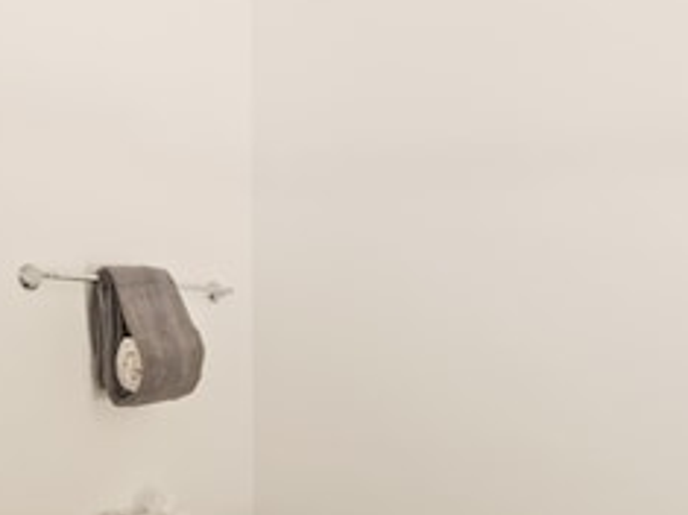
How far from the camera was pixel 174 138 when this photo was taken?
2.16m

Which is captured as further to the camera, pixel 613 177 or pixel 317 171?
pixel 317 171

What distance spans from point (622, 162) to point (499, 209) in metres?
0.26

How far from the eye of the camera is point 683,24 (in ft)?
6.32

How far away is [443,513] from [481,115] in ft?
3.04

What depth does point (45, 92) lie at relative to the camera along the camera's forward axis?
1799mm

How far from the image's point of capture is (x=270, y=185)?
238 cm

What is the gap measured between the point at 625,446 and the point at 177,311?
99 cm

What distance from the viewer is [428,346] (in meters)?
2.10

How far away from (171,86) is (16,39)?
0.49 m

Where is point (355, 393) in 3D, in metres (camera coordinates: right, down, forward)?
(0.02, 0.35, 2.18)

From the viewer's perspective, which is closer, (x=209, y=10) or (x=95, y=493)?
(x=95, y=493)

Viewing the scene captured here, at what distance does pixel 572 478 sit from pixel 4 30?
153 cm

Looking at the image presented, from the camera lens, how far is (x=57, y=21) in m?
1.85

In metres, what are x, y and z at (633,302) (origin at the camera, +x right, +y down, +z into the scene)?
(0.57, 0.11, 1.90)

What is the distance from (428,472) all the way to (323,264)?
1.95ft

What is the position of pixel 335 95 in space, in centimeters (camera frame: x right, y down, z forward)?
(-4, -41, 231)

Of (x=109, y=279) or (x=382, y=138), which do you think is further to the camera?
(x=382, y=138)

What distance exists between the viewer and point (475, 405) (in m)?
2.03

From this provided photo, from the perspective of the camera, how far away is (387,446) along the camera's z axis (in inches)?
83.3

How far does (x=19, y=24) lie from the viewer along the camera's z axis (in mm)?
1759
